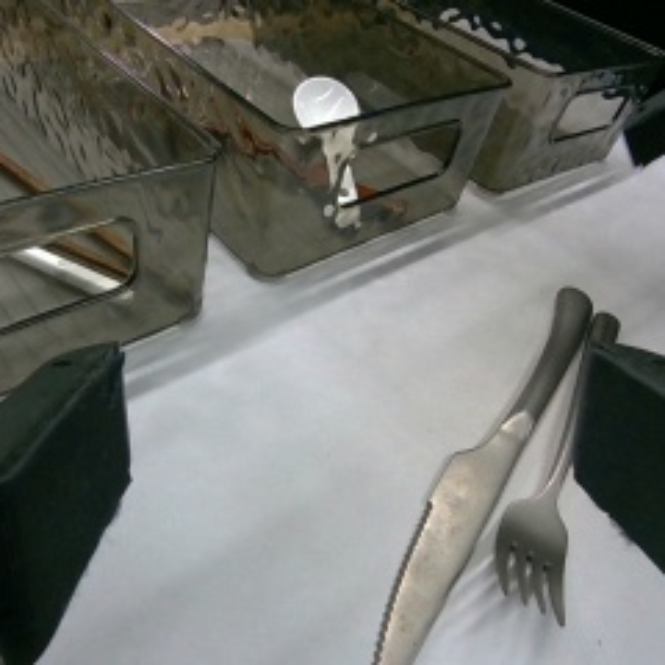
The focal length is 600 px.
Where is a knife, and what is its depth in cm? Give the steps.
Location: (475, 477)
Edges: (447, 461), (501, 489)
Apparent size = sqrt((501 - 447)^2 + (489 - 461)^2) = 61 px
True size: about 2.1 cm
Distance from the camera = focal length * true size / apparent size = 600 * 2.1 / 61 = 20.7 cm
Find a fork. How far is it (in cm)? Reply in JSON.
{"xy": [530, 533], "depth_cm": 20.7}
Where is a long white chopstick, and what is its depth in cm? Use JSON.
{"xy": [62, 270], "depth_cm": 24.7}
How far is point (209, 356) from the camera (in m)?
0.241
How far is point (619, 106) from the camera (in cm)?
39.5
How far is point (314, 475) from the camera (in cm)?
21.1
